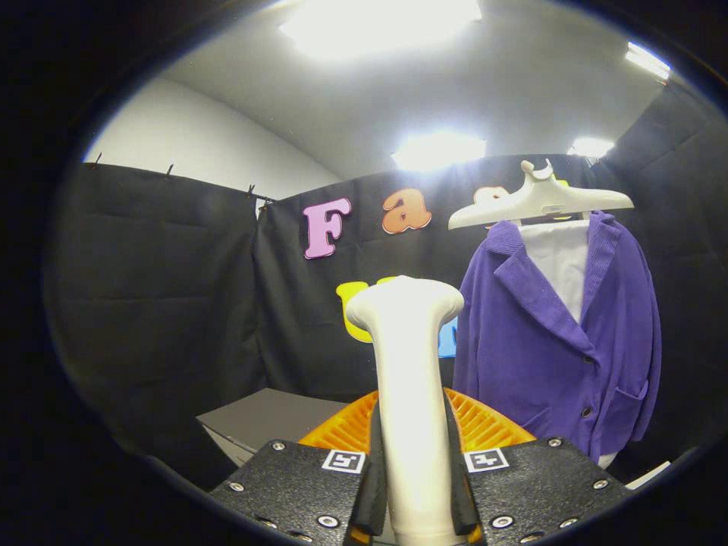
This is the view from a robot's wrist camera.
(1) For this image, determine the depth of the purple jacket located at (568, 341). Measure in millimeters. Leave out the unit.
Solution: 256
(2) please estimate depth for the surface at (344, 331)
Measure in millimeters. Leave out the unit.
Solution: 1083
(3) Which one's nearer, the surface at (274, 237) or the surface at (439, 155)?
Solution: surface at (274, 237)
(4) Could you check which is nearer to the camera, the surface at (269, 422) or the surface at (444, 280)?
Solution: surface at (269, 422)
